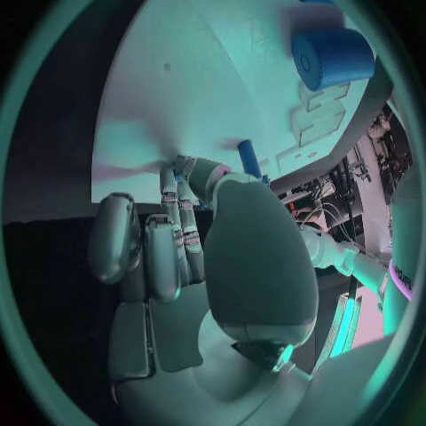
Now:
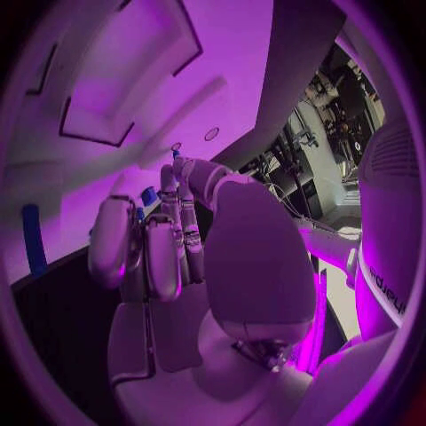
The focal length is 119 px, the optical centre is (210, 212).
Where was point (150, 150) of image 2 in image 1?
[287, 151]
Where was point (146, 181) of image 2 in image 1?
[268, 169]
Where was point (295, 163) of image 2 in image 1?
[350, 192]
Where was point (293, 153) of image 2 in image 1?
[348, 182]
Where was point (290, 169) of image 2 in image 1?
[345, 196]
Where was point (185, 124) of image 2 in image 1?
[307, 145]
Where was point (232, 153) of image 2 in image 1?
[307, 170]
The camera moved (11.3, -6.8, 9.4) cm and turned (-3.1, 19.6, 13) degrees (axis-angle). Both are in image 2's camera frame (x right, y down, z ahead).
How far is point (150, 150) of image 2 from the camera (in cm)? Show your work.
In image 1: (287, 151)
Lens distortion: too large to triangulate
Depth by eye ≈ 11.0 cm
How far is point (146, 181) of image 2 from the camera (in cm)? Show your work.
In image 1: (268, 169)
Lens distortion: too large to triangulate
Depth by eye ≈ 15.7 cm
